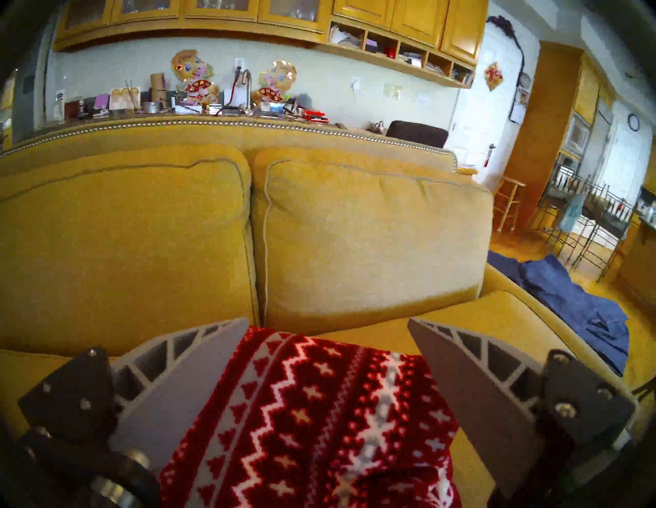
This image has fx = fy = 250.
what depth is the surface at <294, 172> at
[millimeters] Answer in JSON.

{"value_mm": 431}

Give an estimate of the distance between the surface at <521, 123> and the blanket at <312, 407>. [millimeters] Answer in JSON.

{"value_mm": 3831}

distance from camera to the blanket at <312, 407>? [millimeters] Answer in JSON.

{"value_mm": 147}

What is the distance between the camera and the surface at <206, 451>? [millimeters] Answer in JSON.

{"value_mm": 118}

